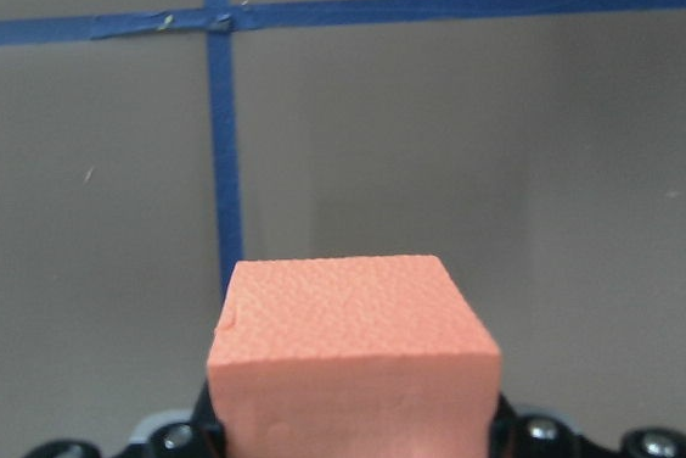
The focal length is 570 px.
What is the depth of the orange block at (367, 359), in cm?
11.8
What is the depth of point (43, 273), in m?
0.230
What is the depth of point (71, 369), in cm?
23.3
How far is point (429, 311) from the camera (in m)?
0.134
